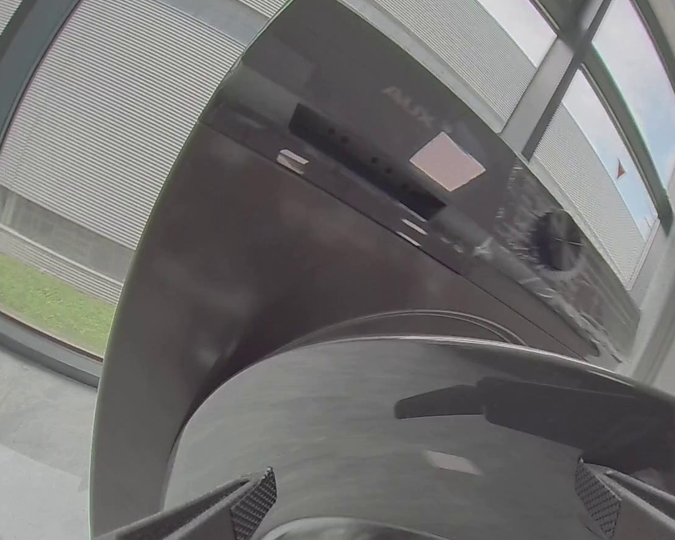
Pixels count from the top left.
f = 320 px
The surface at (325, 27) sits 186 mm from the camera.
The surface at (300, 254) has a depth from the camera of 215 mm.
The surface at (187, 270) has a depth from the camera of 203 mm.
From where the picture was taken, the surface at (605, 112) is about 1143 mm away.
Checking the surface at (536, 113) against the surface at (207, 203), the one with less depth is the surface at (207, 203).
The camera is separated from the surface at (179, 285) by 203 mm.
